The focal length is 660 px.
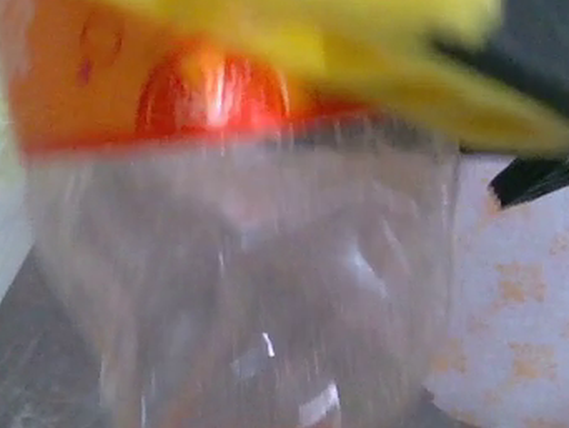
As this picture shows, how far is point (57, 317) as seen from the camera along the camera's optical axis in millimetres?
532

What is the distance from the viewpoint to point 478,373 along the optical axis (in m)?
0.732

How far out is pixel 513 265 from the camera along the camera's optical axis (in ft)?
2.231

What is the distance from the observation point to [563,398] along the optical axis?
0.704 m

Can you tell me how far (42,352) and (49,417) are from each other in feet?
0.191

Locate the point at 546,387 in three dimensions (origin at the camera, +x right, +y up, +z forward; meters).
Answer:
(0.282, -0.187, 0.707)

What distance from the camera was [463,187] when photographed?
26.59 inches

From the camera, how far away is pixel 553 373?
0.700 meters

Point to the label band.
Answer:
(87, 79)

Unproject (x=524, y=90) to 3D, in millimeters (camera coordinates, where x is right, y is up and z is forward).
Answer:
(22, 11, 62)

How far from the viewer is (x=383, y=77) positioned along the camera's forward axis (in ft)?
0.205

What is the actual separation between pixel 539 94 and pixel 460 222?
645 millimetres

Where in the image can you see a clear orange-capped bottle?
(247, 347)

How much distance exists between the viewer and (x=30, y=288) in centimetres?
53.9
